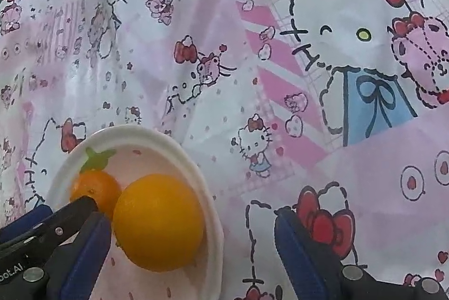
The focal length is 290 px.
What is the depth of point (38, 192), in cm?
29.2
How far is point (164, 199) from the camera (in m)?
0.164
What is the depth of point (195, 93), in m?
0.220
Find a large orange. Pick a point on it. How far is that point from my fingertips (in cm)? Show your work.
Where the fingertips would meet: pixel (195, 222), depth ≈ 12.9 cm
Large orange: pixel (158, 218), depth ≈ 16.0 cm
Forward = object depth - fingertip depth = 16.0 - 12.9 = 3.1 cm
Right of the fingertips ≈ -2.1 cm
Down from the fingertips ≈ 0.7 cm
Straight-line distance = √(forward² + right² + down²) = √(3.1² + (-2.1)² + 0.7²) = 3.8 cm
